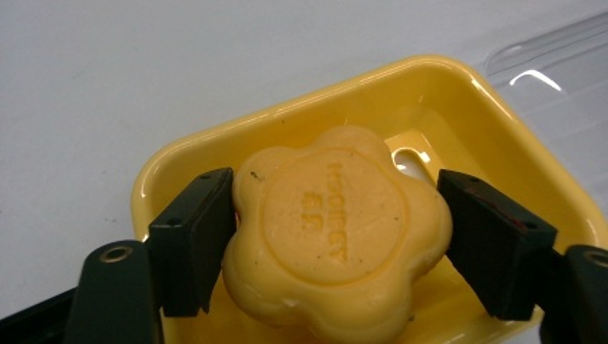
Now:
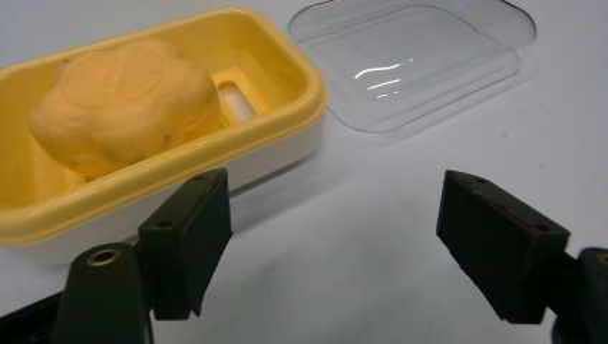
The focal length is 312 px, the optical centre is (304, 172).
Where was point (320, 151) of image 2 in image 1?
hidden
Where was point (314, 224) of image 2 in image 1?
out of view
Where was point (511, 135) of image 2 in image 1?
out of view
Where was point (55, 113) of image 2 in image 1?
[266, 285]
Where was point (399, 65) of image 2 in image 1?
out of view
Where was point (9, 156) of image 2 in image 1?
hidden
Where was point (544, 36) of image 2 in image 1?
out of view
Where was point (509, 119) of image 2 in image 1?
out of view
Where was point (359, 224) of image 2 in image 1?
out of view
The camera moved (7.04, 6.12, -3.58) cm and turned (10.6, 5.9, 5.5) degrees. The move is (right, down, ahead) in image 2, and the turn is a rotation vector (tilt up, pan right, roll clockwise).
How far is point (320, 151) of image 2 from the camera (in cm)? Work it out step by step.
In image 1: hidden, so can't triangulate
Depth ~ 15.1 cm
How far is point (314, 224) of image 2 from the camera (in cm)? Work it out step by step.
In image 1: out of view, so can't triangulate
Depth ~ 12.8 cm
